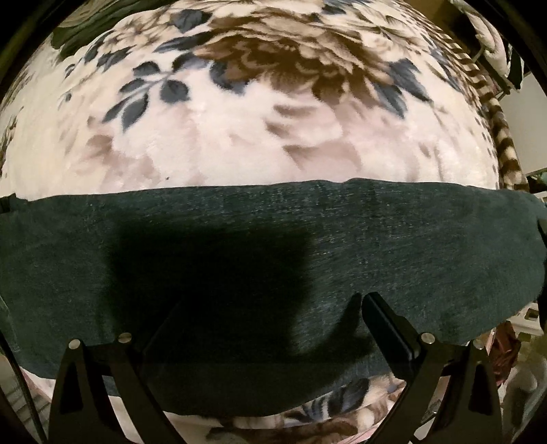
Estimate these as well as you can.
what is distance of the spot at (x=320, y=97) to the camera 12.1 centimeters.
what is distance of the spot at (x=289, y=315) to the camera 10.9 centimeters.
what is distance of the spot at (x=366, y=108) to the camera 12.4 centimeters.
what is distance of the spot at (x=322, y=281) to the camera 11.1 centimeters.
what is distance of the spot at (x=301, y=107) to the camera 11.9 centimeters.
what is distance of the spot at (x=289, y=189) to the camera 11.2 centimeters.
